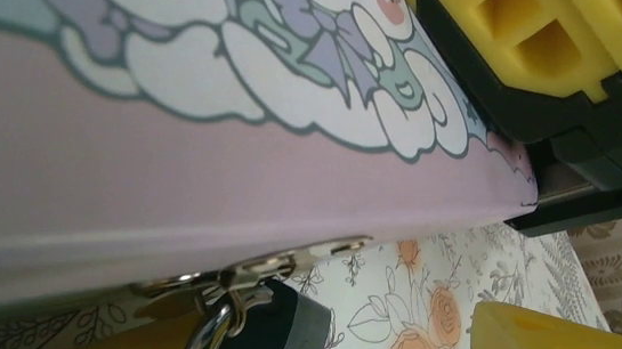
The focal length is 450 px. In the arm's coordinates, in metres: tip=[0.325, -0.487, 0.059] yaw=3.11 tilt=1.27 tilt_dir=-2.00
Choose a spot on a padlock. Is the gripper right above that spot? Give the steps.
Padlock: at (255, 348)
Going straight down, the gripper lands at: (338, 326)
Offset right in the image ~ -0.019 m
Offset up in the image ~ -0.007 m
Image right, in the arm's axes = (cos(yaw), sin(yaw)) = (cos(3.11), sin(3.11)) = (-1.000, 0.032)
Image up, in the arm's axes = (-sin(yaw), cos(yaw)) = (-0.032, -1.000)
Move = offset right * image right + offset up * image up = -0.019 * (-1.000, 0.032) + (-0.007) * (-0.032, -1.000) = (0.019, 0.006) m
Goal = tip + move = (0.325, -0.487) + (0.019, 0.006) = (0.344, -0.481) m
Distance to move = sqrt(0.019**2 + 0.006**2) = 0.01992 m
Lined up (within 0.02 m)? 0.01992 < 0.02, so yes
